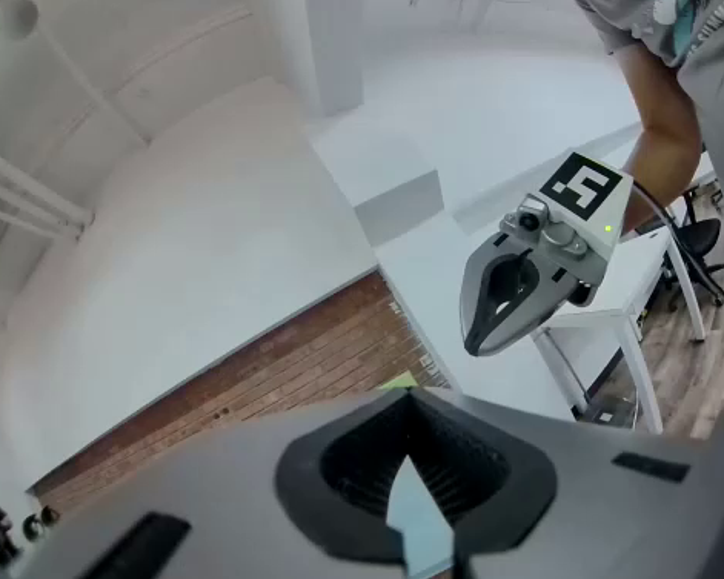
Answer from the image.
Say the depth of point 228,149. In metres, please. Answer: 1.19 m
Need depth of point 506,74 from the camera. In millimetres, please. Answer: 1200 mm
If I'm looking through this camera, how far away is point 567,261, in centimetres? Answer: 14 cm
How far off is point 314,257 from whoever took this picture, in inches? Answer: 42 in
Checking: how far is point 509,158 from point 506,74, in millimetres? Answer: 1023 mm
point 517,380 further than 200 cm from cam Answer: no
